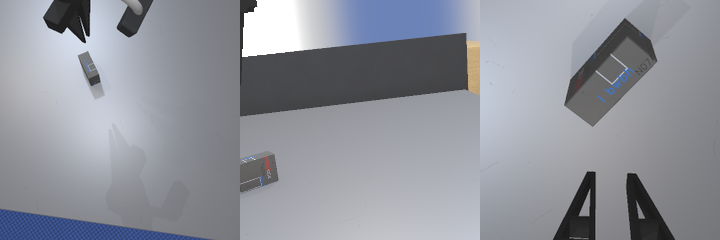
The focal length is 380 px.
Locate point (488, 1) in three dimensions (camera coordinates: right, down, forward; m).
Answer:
(-0.092, -0.097, 0.304)

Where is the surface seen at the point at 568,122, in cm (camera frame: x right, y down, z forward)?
(-3.0, 0.2, 35.7)

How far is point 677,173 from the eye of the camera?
1.251ft

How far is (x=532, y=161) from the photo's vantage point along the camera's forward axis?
37.9 centimetres

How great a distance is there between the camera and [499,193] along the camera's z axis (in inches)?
15.74

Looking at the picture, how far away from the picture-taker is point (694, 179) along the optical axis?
0.384m

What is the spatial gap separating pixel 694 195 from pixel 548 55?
206mm

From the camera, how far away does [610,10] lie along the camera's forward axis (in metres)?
0.306

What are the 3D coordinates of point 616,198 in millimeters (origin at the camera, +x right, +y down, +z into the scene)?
(16, 82, 398)

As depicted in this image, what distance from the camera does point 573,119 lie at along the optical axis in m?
0.355

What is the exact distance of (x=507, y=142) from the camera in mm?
369

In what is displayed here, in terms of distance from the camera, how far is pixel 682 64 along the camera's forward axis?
327 mm

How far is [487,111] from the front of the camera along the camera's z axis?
353 millimetres
